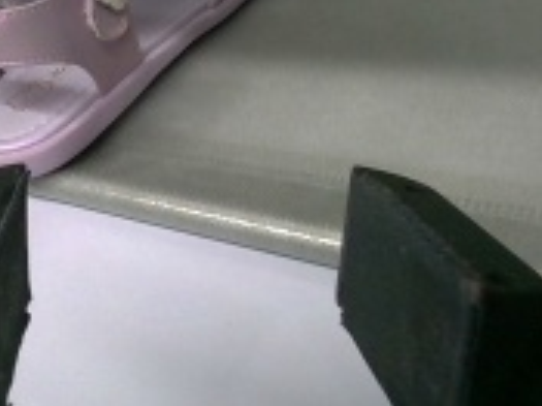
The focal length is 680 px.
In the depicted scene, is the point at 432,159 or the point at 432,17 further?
the point at 432,17

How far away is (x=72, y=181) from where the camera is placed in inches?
8.28

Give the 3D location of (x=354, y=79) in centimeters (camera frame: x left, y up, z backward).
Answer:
(-2.4, 3.8, -21.3)

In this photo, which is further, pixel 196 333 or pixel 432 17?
pixel 432 17

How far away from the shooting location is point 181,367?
0.168m

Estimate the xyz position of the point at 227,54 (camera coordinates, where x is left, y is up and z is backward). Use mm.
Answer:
(16, 52, -237)

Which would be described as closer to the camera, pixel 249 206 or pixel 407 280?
pixel 407 280

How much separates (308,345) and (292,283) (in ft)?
0.058

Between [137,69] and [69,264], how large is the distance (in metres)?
0.069

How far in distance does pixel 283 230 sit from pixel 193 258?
0.088 ft

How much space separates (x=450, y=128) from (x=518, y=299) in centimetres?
12.1

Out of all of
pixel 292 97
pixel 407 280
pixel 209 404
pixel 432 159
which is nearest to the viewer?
pixel 407 280

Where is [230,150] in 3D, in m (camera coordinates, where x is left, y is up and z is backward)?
(0.013, 0.016, -0.207)

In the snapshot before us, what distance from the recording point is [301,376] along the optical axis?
0.524 feet

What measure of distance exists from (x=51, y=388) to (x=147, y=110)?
3.96 inches

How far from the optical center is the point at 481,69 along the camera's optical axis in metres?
0.202

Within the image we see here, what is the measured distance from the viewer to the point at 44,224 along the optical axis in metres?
0.211

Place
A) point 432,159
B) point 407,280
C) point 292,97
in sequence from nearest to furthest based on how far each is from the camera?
point 407,280
point 432,159
point 292,97

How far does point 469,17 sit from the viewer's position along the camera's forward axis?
0.216 meters

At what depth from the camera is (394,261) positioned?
0.093m

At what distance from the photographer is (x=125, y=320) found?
18.0 cm

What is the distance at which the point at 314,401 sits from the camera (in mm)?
155

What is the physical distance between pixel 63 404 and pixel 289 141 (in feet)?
0.319
